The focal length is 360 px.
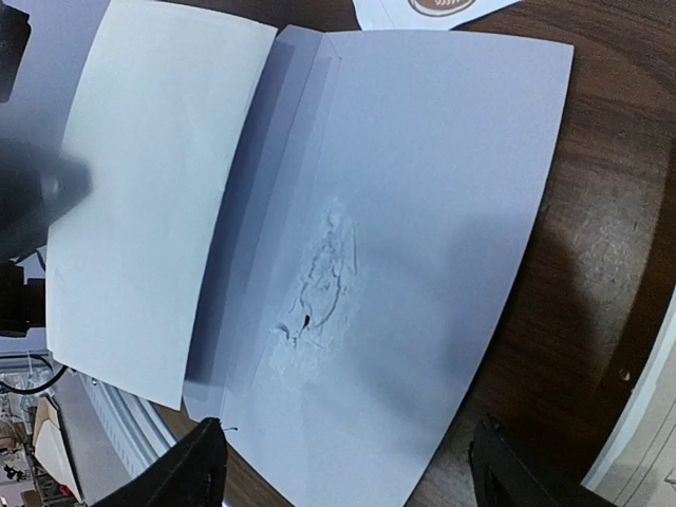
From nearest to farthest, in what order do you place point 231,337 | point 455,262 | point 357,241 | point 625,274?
point 625,274 < point 455,262 < point 357,241 < point 231,337

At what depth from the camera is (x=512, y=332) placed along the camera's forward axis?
10.0cm

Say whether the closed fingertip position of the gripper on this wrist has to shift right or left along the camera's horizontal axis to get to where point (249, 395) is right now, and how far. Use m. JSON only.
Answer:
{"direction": "left", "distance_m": 0.048}

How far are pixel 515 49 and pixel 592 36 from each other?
0.093 ft

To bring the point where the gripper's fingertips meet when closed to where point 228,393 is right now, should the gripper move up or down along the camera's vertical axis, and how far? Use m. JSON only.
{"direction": "down", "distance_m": 0.021}

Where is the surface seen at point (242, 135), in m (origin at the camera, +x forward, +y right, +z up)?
(0.175, -0.052, 0.060)

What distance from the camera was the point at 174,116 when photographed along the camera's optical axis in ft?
0.432

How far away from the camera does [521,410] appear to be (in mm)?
96

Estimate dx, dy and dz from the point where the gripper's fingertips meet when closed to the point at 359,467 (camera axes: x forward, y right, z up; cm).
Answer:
(3.5, 0.5, -3.3)

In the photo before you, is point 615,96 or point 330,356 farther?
point 330,356

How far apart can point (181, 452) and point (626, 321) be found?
12.5 cm

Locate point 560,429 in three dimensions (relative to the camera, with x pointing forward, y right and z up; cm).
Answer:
(8.8, 6.8, -5.5)

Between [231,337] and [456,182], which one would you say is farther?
[231,337]

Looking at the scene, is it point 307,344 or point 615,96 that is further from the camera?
point 307,344

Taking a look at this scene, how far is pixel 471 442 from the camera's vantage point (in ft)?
0.331

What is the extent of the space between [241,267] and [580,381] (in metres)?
0.151

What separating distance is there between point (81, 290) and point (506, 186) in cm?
18.6

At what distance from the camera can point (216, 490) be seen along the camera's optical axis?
0.081m

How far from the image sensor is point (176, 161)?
0.446 feet

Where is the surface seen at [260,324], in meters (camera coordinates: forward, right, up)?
(0.162, -0.038, -0.034)

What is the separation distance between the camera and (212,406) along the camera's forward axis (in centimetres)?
18.4

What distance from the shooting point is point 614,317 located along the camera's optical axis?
0.270 feet

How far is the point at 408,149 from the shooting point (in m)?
0.123

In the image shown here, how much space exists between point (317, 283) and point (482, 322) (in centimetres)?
6.7

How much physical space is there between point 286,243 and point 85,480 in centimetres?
64.3

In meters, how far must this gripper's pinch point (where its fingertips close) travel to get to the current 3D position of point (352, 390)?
0.039

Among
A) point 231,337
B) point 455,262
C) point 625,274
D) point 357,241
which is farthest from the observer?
point 231,337
